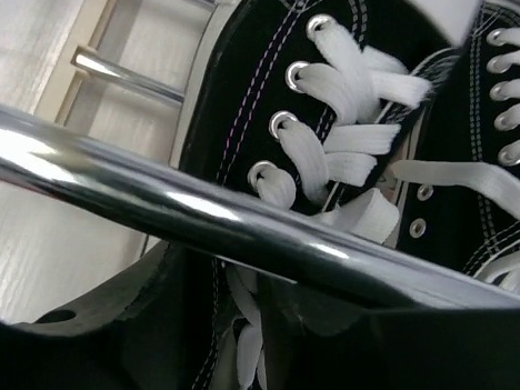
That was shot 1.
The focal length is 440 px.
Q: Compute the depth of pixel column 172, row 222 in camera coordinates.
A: 9.2 centimeters or so.
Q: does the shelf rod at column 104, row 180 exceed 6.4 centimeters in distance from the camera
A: yes
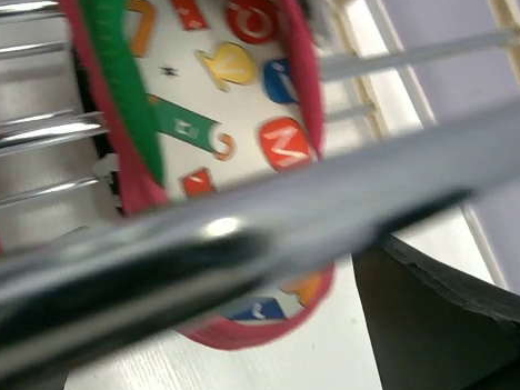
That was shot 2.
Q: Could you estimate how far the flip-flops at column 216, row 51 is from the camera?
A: Looks like 17.2 centimeters.
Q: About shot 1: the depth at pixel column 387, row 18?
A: Pixel column 387, row 18 sits about 15.9 centimeters away.
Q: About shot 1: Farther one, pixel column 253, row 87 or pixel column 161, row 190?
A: Pixel column 253, row 87, it's more distant.
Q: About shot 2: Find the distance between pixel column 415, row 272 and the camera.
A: 10.0 centimeters or so.
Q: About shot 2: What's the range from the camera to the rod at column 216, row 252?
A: About 10.7 centimeters from the camera.
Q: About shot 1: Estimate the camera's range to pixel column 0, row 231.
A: Roughly 22.3 centimeters.
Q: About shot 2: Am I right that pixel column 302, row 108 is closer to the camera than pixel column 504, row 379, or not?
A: no
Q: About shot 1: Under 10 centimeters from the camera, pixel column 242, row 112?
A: no
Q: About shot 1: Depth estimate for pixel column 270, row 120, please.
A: It's 14.2 centimeters away.
